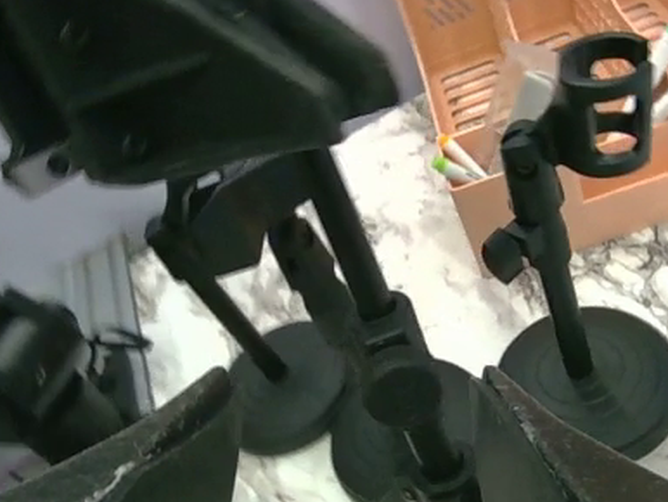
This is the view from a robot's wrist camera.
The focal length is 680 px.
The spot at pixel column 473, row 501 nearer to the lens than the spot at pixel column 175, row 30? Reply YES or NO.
NO

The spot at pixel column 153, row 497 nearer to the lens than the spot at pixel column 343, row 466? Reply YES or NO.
YES

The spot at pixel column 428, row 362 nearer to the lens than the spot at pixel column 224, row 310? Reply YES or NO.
YES

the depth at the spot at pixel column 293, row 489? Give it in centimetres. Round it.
44 cm

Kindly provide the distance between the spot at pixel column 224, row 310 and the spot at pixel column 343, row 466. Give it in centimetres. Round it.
13 cm

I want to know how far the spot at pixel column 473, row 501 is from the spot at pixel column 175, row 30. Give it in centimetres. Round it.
16 cm

